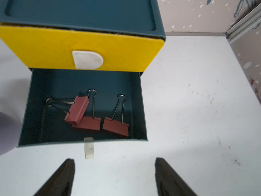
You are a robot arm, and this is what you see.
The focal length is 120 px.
Give the depth of the drawer near (75, 6) relative to the camera. Measure in millimeters. Format: JSON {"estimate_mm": 128}
Give the depth of the spot at (72, 112) relative to the camera. Measure in millimeters. Format: JSON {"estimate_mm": 209}
Give the depth of the spot at (68, 122) relative to the camera. Measure in millimeters. Format: JSON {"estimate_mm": 202}
Give the depth of the spot at (110, 102) relative to the camera. Measure in millimeters. Format: JSON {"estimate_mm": 256}
